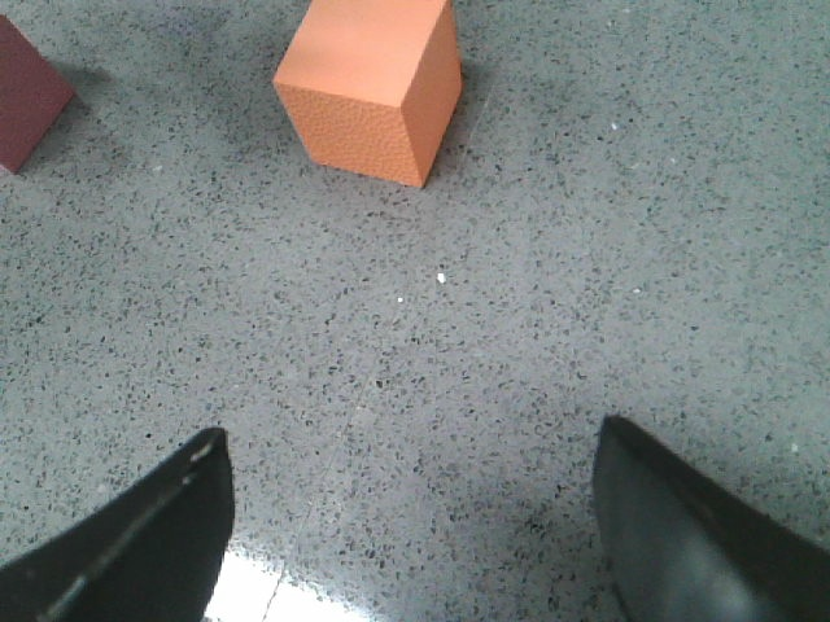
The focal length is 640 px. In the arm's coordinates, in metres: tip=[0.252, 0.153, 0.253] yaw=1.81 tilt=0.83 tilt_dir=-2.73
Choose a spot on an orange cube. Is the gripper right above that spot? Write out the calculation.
Orange cube: at (374, 83)
Going straight down, the gripper lands at: (496, 543)
Error right in the picture ≈ -0.031 m
Error up in the picture ≈ 0.171 m
Picture right, in the arm's axes = (cos(yaw), sin(yaw)) = (cos(1.81), sin(1.81)) = (-0.237, 0.972)
Picture up, in the arm's axes = (-sin(yaw), cos(yaw)) = (-0.972, -0.237)
Move = error right × picture right + error up × picture up = -0.031 × (-0.237, 0.972) + 0.171 × (-0.972, -0.237) = (-0.159, -0.071) m
New position = tip + move = (0.252, 0.153) + (-0.159, -0.071) = (0.093, 0.082) m
Distance to move = √((-0.159)² + (-0.071)²) = 0.174 m
Lined up (within 0.02 m)? 0.174 ≥ 0.02, so no
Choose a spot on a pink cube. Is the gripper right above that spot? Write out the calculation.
Pink cube: at (26, 92)
Going straight down, the gripper lands at: (496, 543)
Error right in the picture ≈ -0.228 m
Error up in the picture ≈ 0.227 m
Picture right, in the arm's axes = (cos(yaw), sin(yaw)) = (cos(1.81), sin(1.81)) = (-0.237, 0.972)
Picture up, in the arm's axes = (-sin(yaw), cos(yaw)) = (-0.972, -0.237)
Move = error right × picture right + error up × picture up = -0.228 × (-0.237, 0.972) + 0.227 × (-0.972, -0.237) = (-0.167, -0.275) m
New position = tip + move = (0.252, 0.153) + (-0.167, -0.275) = (0.085, -0.122) m
Distance to move = √((-0.167)² + (-0.275)²) = 0.322 m
Lined up (within 0.02 m)? 0.322 ≥ 0.02, so no
